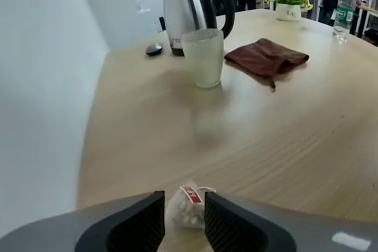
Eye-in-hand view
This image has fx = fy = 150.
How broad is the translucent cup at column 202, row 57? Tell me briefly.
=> For the translucent cup at column 202, row 57, the width is 6.8 centimeters.
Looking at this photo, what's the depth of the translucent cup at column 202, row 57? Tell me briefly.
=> The translucent cup at column 202, row 57 sits 25.4 centimeters from the camera.
